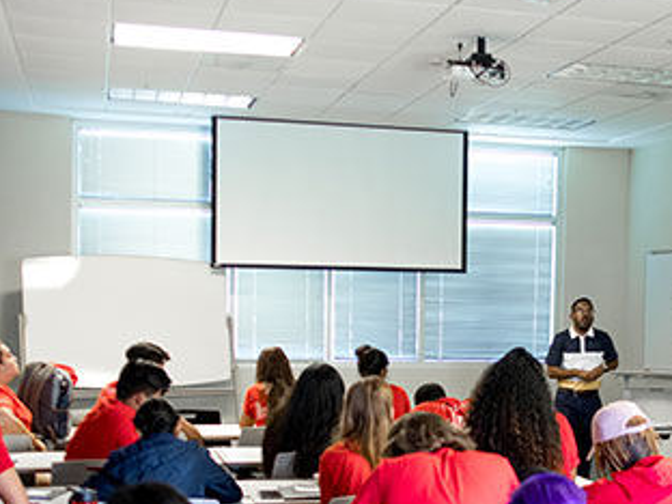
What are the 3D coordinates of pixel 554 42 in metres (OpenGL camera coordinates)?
(1.35, 1.29, -7.12)

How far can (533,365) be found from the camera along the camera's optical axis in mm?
4368

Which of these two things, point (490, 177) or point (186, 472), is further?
point (490, 177)

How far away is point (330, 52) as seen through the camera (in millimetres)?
7757

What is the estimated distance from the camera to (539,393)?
4.26 metres

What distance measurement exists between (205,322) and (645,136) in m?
4.37

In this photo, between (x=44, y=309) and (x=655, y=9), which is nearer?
(x=655, y=9)

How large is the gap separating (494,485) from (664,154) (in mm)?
7790

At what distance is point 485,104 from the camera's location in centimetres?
940

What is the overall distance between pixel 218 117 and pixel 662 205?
4.13m

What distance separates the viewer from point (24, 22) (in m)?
7.30

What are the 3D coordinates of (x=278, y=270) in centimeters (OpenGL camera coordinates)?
(-51, -18, -1074)

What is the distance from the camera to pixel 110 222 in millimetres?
10682

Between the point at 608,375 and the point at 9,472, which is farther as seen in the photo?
the point at 608,375

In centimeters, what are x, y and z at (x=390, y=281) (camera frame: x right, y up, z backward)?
(54, -28, -1112)

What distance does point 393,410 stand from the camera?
4.49 metres

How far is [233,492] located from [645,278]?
7196 mm

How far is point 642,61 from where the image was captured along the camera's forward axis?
24.7 feet

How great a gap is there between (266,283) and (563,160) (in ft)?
10.3

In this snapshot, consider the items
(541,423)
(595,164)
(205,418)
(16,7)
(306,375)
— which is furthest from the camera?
(595,164)

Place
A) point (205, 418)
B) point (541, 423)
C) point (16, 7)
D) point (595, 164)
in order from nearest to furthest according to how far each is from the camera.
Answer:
point (541, 423) → point (16, 7) → point (205, 418) → point (595, 164)

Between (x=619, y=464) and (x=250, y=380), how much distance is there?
736 centimetres

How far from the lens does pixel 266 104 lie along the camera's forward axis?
32.0 feet
